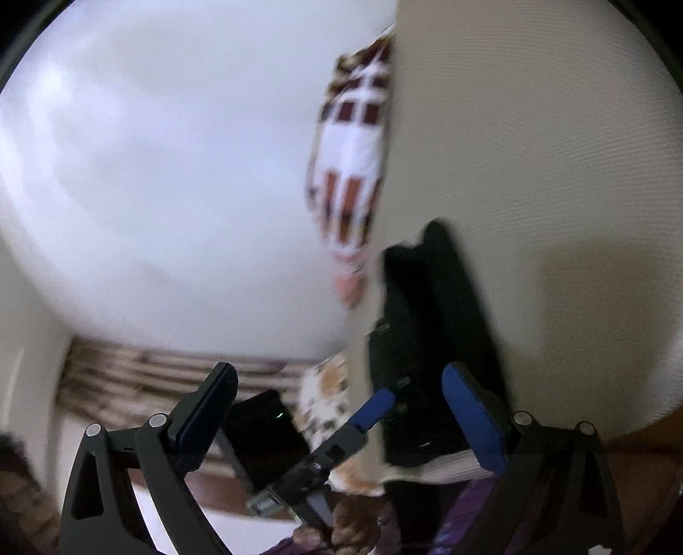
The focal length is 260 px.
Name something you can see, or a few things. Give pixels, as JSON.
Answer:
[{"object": "pants", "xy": [432, 341]}, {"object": "bed", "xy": [556, 149]}]

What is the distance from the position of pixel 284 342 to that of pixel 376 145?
115.0 cm

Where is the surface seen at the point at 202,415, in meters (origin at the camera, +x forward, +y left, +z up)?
(0.074, 0.048, -0.043)

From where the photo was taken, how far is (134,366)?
1.383m

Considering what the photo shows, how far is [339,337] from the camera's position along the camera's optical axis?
1373mm

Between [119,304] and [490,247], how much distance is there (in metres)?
1.668

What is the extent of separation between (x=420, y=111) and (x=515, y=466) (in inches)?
15.09

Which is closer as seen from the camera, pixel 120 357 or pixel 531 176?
pixel 531 176

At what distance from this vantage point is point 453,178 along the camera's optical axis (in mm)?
225

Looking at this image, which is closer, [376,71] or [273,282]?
[376,71]

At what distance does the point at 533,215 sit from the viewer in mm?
124

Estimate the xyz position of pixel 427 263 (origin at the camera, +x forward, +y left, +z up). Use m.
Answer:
(0.236, -0.079, 0.025)

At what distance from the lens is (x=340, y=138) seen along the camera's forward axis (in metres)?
0.502

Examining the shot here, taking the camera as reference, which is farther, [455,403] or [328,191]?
[328,191]

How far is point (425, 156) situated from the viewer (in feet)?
0.954

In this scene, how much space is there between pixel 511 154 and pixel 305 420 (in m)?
1.242

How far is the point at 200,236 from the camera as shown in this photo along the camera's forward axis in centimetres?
85.1

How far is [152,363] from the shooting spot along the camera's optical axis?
55.67 inches
